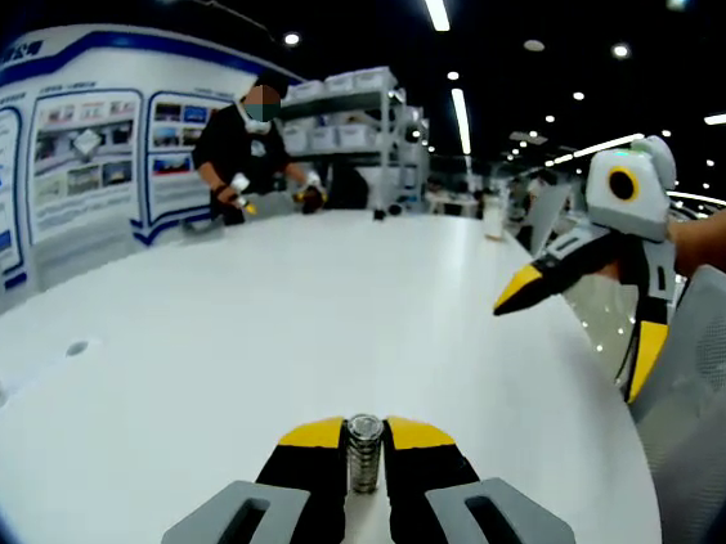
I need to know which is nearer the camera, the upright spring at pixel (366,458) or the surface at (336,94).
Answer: Pretty sure it's the upright spring at pixel (366,458).
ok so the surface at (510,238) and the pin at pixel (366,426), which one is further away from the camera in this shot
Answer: The surface at (510,238) lies farther out.
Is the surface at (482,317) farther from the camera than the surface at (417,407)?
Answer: yes
